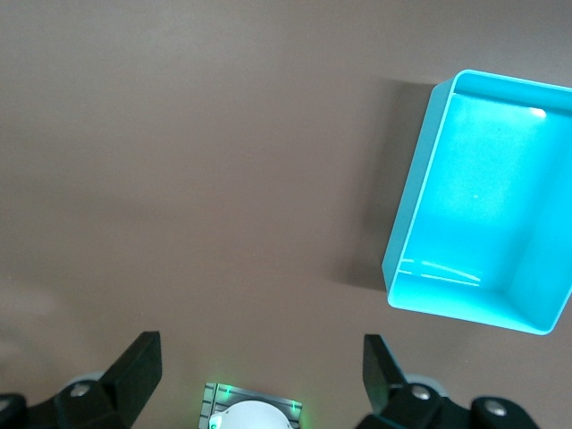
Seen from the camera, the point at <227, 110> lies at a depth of 53 cm.
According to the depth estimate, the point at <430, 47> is 48 cm from the camera.
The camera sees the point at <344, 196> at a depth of 55 cm.
